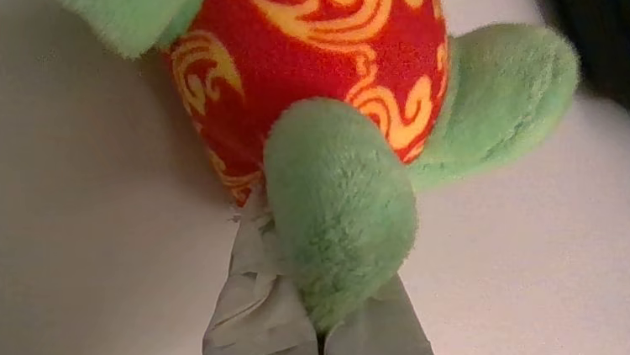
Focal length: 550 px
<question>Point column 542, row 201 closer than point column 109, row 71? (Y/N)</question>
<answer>N</answer>
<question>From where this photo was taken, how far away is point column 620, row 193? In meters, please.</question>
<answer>0.309</answer>
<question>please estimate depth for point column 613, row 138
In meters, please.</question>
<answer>0.322</answer>
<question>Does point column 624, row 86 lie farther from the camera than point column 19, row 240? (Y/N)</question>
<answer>Y</answer>
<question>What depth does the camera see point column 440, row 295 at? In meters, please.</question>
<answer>0.207</answer>
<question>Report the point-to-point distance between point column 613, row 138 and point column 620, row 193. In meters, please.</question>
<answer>0.033</answer>
